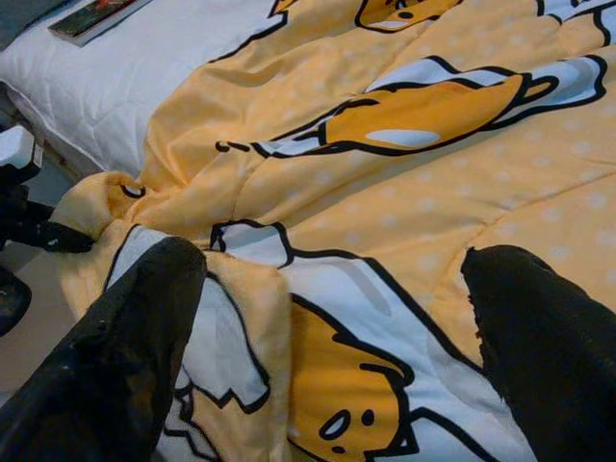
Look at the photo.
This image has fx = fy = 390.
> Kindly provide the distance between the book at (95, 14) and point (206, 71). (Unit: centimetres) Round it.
52
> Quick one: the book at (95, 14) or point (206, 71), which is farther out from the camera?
book at (95, 14)
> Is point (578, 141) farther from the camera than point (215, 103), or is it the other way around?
point (215, 103)
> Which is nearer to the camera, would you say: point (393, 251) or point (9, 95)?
point (393, 251)
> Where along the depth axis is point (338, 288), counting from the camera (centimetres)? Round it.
24
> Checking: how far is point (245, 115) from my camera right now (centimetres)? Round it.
37
